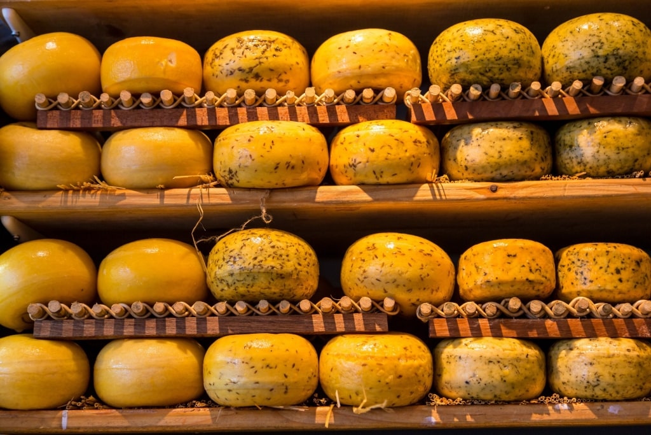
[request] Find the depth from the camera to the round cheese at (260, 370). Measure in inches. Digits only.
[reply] 61.0
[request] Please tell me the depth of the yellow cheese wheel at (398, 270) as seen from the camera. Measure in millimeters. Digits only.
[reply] 1608
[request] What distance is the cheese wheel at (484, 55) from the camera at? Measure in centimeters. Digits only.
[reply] 164.2
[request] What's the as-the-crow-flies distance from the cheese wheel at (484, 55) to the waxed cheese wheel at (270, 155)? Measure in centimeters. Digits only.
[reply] 50.5
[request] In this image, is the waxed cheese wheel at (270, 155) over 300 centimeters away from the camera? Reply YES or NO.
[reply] NO
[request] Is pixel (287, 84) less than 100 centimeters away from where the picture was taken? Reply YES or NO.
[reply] NO
